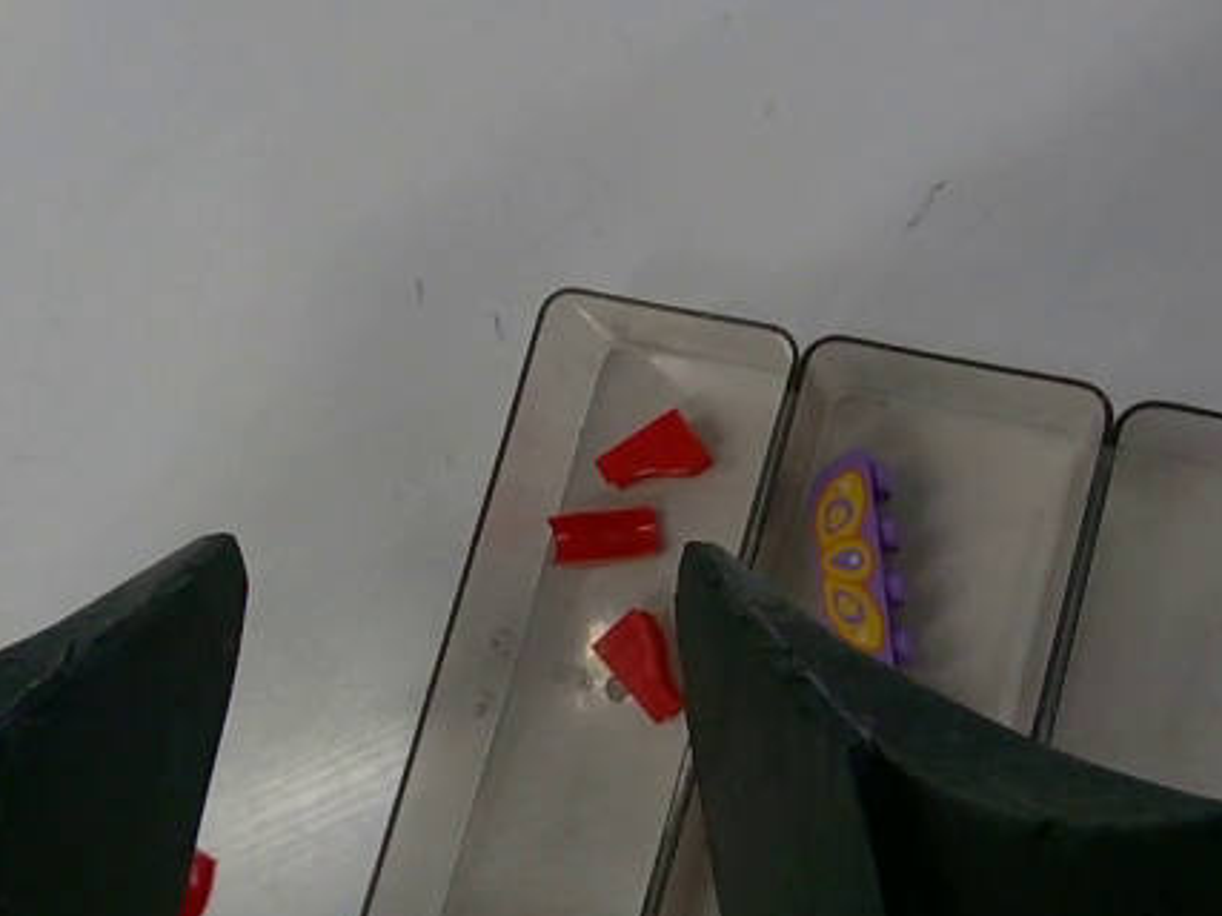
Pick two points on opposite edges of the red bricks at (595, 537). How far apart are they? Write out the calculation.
True span ≈ 3.6 cm
Edge pixels: (554, 541), (663, 531)
Span in pixels = sqrt((663 - 554)^2 + (541 - 531)^2) = 109 px
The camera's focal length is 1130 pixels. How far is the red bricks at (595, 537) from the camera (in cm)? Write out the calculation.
Depth = focal length * true span / span in pixels = 1130 * 3.6 / 109 = 37.3 cm
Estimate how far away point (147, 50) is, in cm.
50.2
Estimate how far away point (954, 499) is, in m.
0.347
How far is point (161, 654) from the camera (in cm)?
11.5
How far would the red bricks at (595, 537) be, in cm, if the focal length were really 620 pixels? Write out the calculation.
Depth = focal length * true span / span in pixels = 620 * 3.6 / 109 = 20.5 cm
